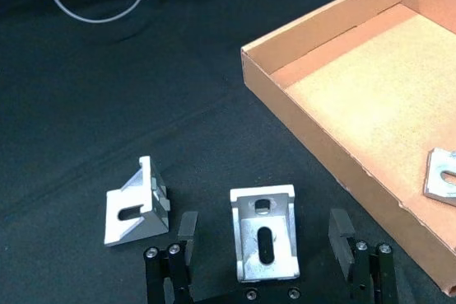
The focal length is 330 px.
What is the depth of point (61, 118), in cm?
27.1
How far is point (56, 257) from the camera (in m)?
0.201
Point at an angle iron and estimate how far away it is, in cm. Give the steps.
Pixel: (263, 243)
Edge pixels: (261, 187), (268, 279)
Size in pixels = sqrt((268 - 261)**2 + (279 - 187)**2) = 92 px
Actual size ~ 5.4 cm
Distance from the camera = focal length * actual size / size in pixels = 330 * 5.4 / 92 = 19.4 cm
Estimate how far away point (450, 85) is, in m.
0.265
